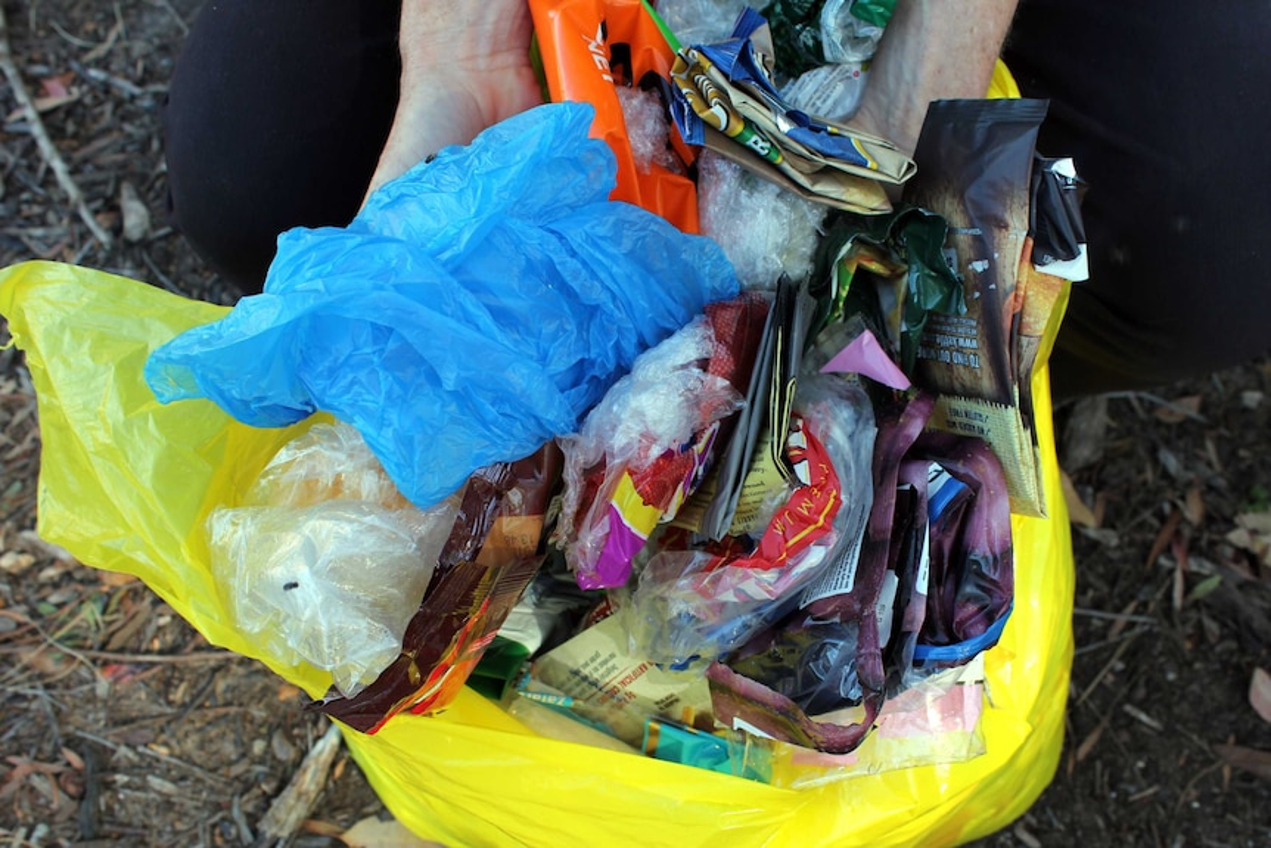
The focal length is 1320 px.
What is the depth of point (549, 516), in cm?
60.5
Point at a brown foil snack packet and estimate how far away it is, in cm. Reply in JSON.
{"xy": [979, 235], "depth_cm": 59.2}
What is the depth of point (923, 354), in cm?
63.3
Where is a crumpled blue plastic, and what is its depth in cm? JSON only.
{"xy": [456, 307], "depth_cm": 55.0}
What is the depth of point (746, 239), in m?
0.641
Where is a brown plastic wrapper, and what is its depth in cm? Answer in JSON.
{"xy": [462, 592], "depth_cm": 56.2}
